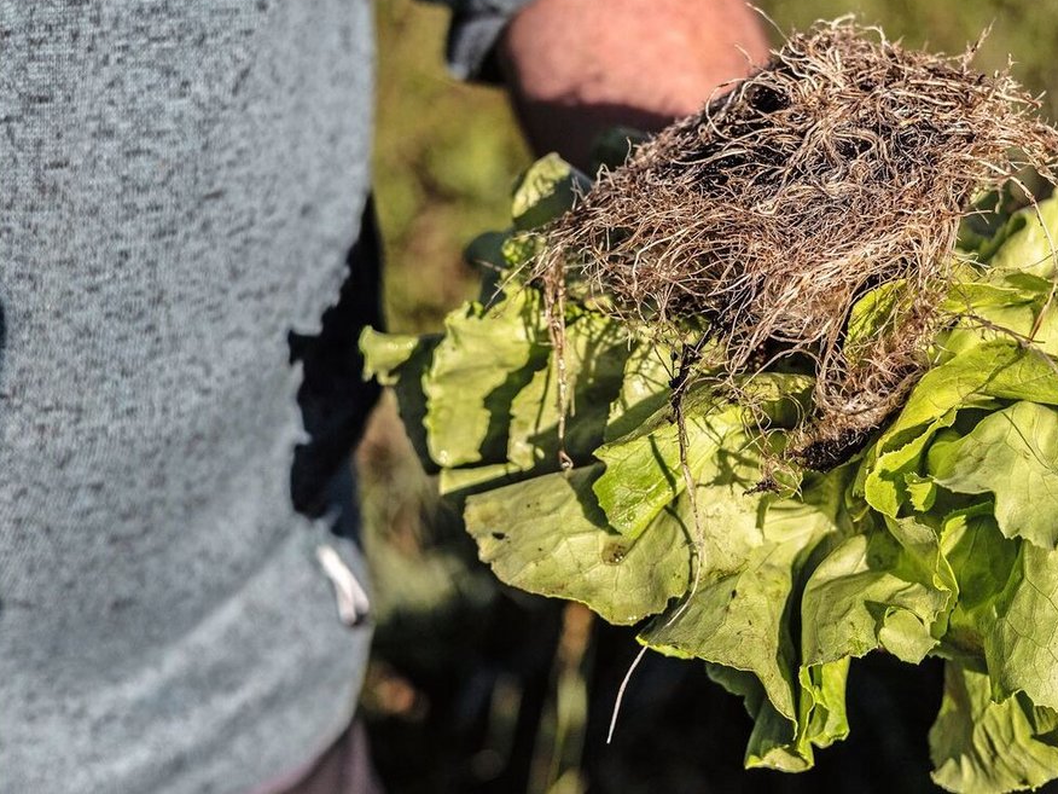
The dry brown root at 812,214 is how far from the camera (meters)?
The camera is 0.602 meters from the dry brown root at 812,214.
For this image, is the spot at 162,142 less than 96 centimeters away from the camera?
Yep
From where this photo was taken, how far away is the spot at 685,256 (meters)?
Roughly 0.611 meters.
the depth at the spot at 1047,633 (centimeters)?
57.4 centimeters or so.
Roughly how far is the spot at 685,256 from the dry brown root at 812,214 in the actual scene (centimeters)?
4.2 centimeters
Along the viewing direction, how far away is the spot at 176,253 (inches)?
The camera is 26.7 inches from the spot at 176,253.
